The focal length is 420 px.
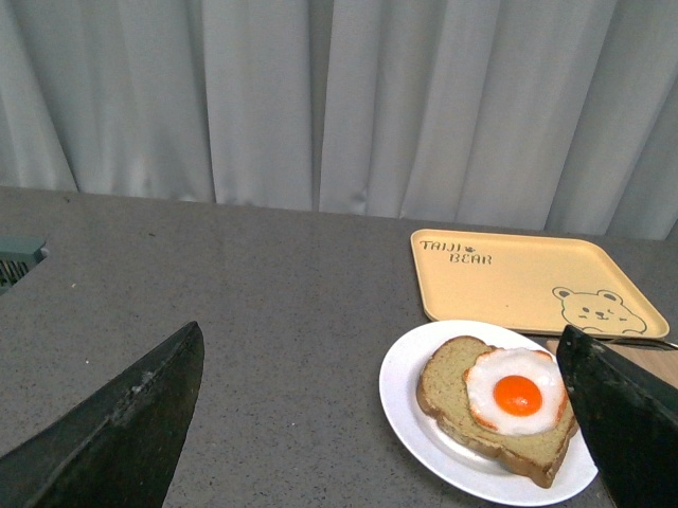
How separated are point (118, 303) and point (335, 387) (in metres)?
0.297

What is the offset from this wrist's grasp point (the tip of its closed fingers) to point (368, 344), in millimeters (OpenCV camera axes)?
(24, 79, 386)

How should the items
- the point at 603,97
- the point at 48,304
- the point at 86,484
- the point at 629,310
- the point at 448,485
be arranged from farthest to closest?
the point at 603,97 → the point at 629,310 → the point at 48,304 → the point at 448,485 → the point at 86,484

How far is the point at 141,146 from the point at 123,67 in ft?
0.411

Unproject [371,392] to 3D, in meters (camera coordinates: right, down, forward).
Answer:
(0.033, 0.134, 0.428)

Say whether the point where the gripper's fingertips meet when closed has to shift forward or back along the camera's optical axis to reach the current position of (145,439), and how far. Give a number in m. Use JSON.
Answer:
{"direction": "back", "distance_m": 0.028}

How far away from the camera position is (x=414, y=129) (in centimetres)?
66.5

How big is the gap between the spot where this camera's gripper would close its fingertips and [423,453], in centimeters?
28.6

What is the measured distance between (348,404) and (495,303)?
0.267 meters

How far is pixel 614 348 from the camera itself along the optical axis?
0.494 meters

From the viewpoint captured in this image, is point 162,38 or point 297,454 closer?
point 297,454

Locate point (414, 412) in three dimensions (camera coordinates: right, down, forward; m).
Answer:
(0.071, 0.141, 0.392)

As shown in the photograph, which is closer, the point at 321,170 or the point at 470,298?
the point at 470,298

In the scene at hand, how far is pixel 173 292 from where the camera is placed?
1.793 ft

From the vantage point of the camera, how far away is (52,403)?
398mm

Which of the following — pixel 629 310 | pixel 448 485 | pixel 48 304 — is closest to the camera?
pixel 448 485

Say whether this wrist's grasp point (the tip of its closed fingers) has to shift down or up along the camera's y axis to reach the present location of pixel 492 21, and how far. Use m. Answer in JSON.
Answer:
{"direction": "up", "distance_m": 0.338}

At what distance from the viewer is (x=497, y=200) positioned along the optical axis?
0.722m

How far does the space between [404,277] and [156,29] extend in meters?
0.499

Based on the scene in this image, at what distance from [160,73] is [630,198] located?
794 millimetres

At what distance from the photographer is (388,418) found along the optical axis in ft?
1.203

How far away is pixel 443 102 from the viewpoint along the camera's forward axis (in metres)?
0.622

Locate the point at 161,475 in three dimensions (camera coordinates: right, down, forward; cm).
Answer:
(-3.4, 4.1, 8.1)

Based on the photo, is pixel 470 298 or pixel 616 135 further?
pixel 616 135

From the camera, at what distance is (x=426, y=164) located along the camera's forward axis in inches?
26.91

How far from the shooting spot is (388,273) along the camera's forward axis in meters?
0.612

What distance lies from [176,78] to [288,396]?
0.506 meters
